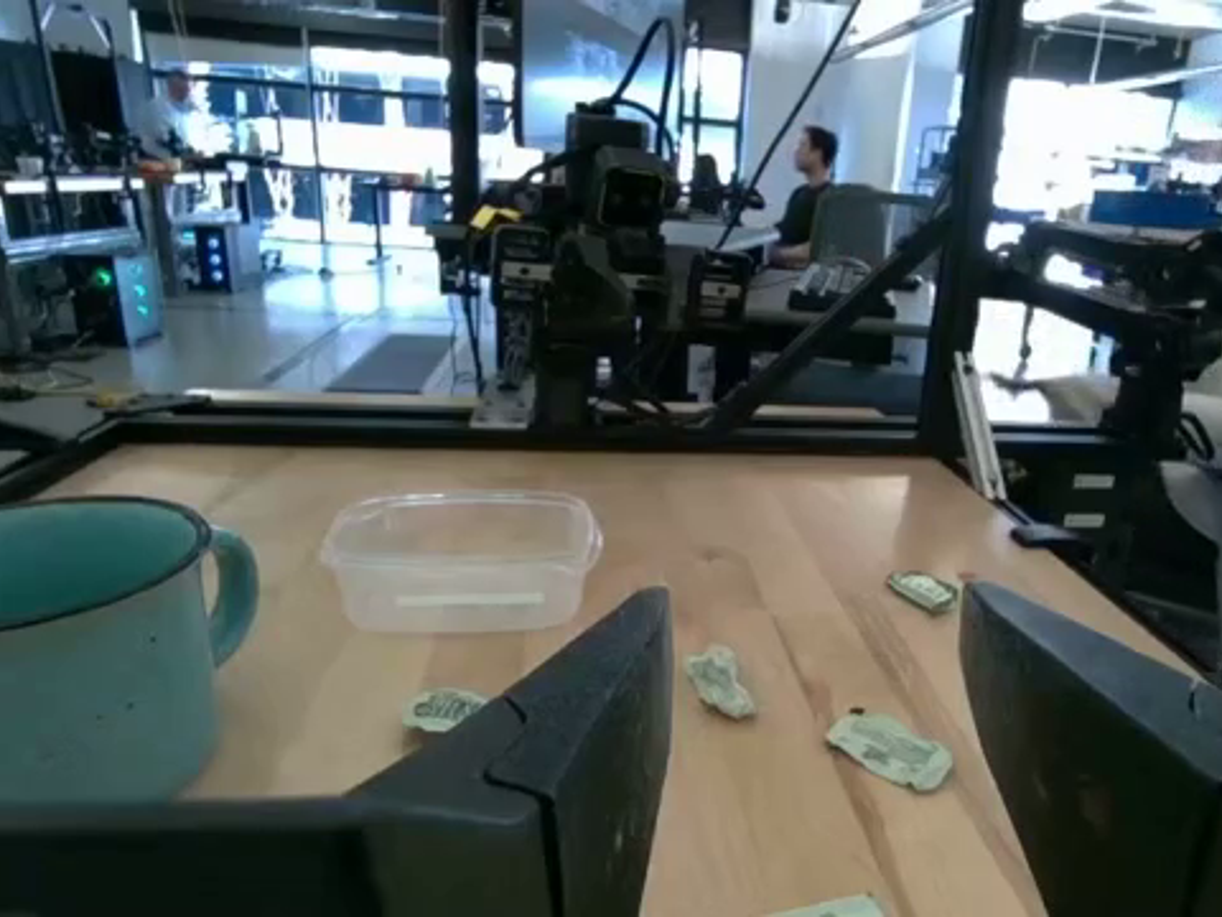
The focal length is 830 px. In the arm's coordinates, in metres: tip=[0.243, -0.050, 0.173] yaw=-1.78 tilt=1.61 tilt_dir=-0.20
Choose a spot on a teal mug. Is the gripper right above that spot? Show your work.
Teal mug: pixel (75, 648)
Spot straight below the gripper: below the picture
Error right in the picture ≈ -0.222 m
Error up in the picture ≈ 0.139 m
Picture right, in the arm's axes = (cos(yaw), sin(yaw)) = (cos(-1.78), sin(-1.78)) = (-0.208, -0.978)
Picture up, in the arm's axes = (-sin(yaw), cos(yaw)) = (0.978, -0.208)
Move = error right * picture right + error up * picture up = -0.222 * (-0.208, -0.978) + 0.139 * (0.978, -0.208) = (0.182, 0.188) m
New position = tip + move = (0.243, -0.050) + (0.182, 0.188) = (0.425, 0.138) m
Distance to move = sqrt(0.182^2 + 0.188^2) = 0.262 m
Lined up (within 0.02 m)? 0.262 >= 0.02, so no
